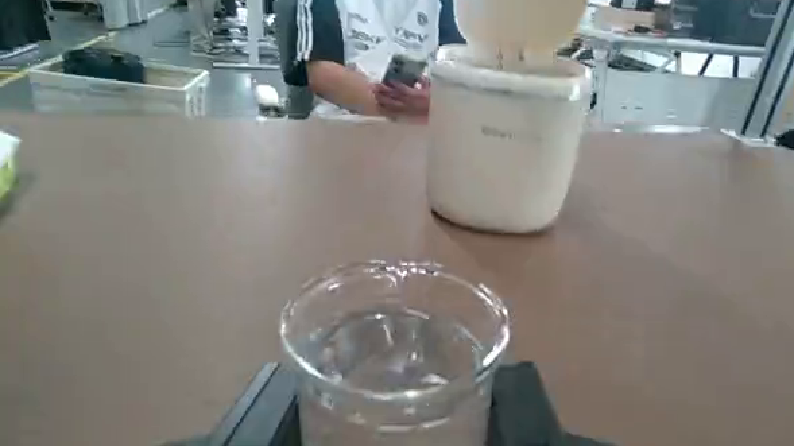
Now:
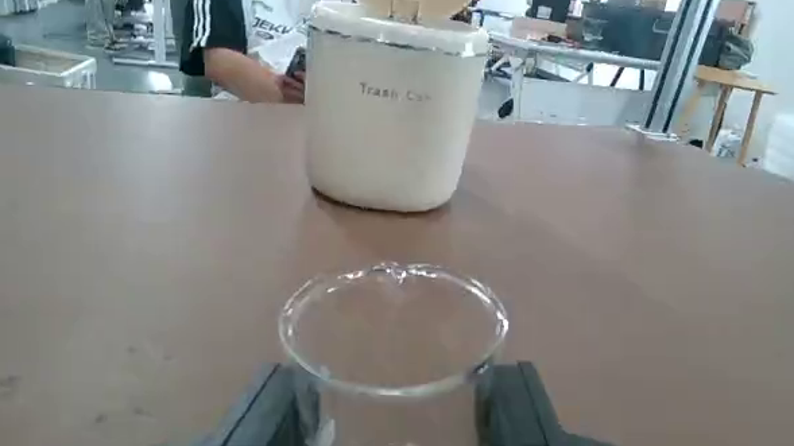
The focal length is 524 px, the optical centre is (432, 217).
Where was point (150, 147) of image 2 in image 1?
[292, 174]
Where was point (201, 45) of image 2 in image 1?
[304, 58]
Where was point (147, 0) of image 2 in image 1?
[240, 5]
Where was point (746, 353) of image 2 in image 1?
out of view
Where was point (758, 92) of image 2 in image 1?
out of view
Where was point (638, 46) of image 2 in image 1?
[732, 31]
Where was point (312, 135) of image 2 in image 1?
[433, 166]
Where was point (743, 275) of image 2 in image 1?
out of view
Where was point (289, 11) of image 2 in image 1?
[383, 22]
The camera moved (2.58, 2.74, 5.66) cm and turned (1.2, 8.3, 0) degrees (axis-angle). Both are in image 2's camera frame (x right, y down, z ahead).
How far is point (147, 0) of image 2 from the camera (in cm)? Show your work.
In image 1: (240, 5)
Lens distortion: small
Without the rotation = (240, 5) rotated by (-1.2, -8.3, 0) degrees = (151, 4)
Shift in x = 151 - 147 = 4 px, too small to triangulate
Depth ≈ 521.2 cm
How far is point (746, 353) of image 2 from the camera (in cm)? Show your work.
In image 1: out of view, so can't triangulate
Depth ≈ 29.5 cm
